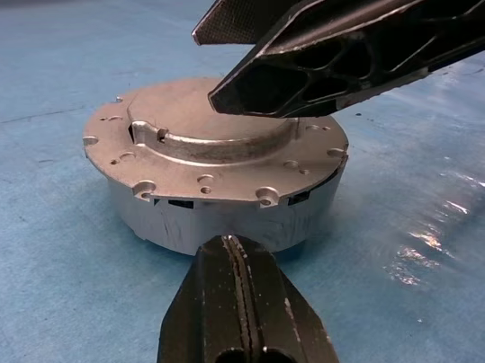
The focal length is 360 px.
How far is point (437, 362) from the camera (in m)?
0.103
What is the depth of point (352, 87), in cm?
8.8
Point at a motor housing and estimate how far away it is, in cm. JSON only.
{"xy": [225, 220], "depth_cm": 10.8}
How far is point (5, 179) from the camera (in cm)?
16.7
